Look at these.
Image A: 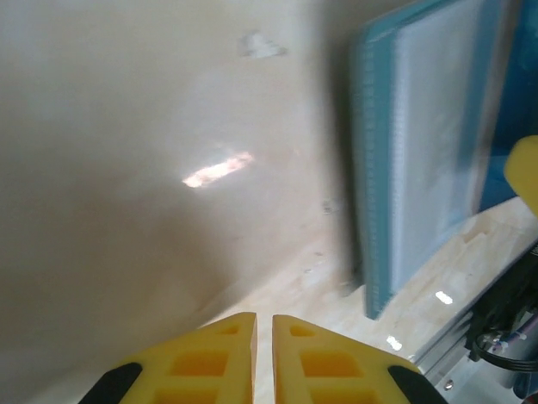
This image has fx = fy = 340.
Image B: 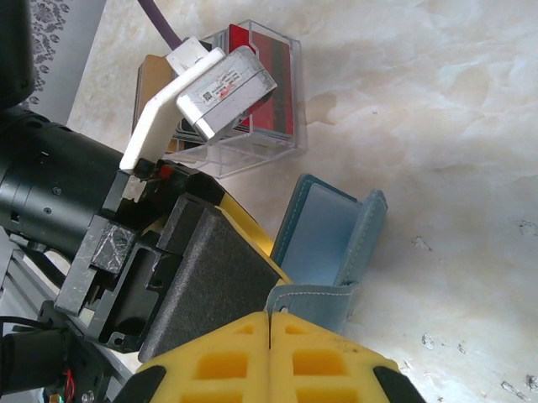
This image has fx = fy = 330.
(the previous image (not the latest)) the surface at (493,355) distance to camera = 28.0 cm
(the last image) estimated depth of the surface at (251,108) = 14.5 cm
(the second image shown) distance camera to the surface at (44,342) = 37.3 cm
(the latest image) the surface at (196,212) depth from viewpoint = 11.8 cm
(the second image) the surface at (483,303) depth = 16.8 cm
